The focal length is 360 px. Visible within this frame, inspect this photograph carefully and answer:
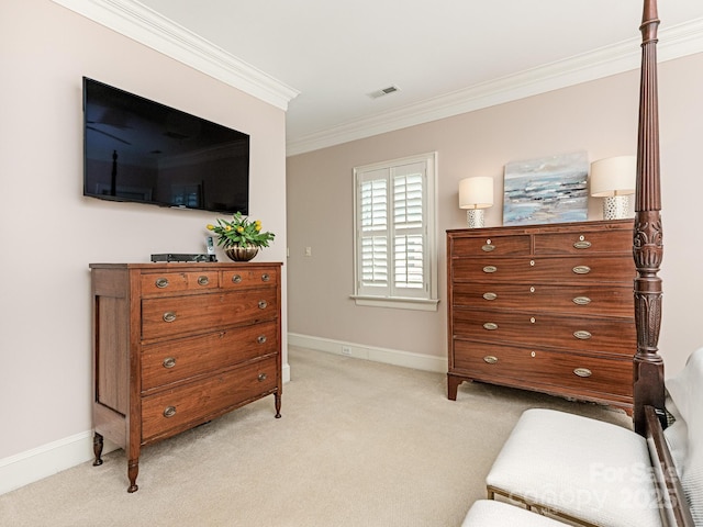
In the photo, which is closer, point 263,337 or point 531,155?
point 263,337

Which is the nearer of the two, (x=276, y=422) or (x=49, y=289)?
(x=49, y=289)

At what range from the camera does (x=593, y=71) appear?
9.70 ft

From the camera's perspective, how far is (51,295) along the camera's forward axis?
6.59 feet

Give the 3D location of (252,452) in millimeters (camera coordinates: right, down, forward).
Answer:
(-605, 1153, 2182)

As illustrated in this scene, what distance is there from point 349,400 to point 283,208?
1889mm

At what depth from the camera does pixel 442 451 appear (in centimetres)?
218

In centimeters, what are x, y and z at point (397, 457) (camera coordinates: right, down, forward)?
(27, 115, 212)

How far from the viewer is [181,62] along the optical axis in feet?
8.76

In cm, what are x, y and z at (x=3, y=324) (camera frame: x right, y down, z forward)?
(-179, 31, 185)

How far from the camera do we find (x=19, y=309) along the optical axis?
6.22 feet

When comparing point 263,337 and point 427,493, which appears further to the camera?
point 263,337

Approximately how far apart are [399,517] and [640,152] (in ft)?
6.17

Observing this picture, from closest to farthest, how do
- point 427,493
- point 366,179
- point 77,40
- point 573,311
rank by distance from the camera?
point 427,493 < point 77,40 < point 573,311 < point 366,179

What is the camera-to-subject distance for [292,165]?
16.3ft

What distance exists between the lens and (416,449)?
221cm

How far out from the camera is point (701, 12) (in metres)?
2.42

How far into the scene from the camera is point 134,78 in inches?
94.1

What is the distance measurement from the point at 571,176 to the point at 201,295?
9.90 feet

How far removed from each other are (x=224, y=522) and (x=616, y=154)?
142 inches

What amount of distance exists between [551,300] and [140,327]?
2668 mm

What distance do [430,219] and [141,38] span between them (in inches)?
111

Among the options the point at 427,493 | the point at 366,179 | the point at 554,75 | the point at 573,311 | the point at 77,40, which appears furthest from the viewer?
the point at 366,179
